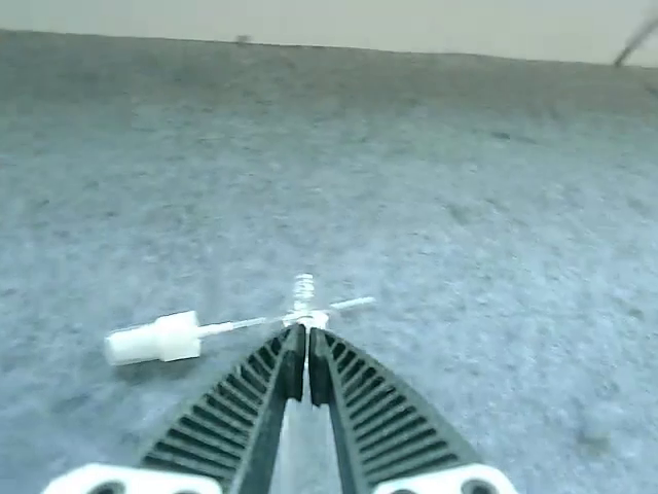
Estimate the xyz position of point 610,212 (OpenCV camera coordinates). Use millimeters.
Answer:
(199, -26, 345)

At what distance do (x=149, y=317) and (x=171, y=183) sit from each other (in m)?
0.102

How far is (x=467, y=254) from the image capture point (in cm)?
30.3

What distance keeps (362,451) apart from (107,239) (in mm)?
242

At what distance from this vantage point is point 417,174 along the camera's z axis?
34.5 cm

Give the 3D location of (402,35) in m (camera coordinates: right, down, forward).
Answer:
(0.058, -0.201, 0.442)

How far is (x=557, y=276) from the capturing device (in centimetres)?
30.0

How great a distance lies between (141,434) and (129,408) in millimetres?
15

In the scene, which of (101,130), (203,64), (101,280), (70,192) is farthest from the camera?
(203,64)

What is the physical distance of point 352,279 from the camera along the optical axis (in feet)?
0.915

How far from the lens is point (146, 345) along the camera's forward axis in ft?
0.727

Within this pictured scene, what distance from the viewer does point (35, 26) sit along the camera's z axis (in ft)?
1.305

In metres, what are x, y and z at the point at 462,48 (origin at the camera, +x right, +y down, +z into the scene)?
(0.120, -0.196, 0.459)

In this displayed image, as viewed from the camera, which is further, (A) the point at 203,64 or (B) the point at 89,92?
(A) the point at 203,64

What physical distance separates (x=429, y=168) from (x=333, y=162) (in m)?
0.073

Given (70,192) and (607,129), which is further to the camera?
(607,129)

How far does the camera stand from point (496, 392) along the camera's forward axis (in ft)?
0.804

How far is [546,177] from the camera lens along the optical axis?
361 millimetres

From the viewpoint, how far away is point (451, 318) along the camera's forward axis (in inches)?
10.64

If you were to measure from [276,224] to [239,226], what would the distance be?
23mm

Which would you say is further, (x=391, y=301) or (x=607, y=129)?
(x=607, y=129)

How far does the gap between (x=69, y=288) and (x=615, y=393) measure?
11.90 inches

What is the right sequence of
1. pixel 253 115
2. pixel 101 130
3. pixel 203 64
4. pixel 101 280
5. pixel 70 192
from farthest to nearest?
pixel 203 64, pixel 253 115, pixel 101 130, pixel 70 192, pixel 101 280
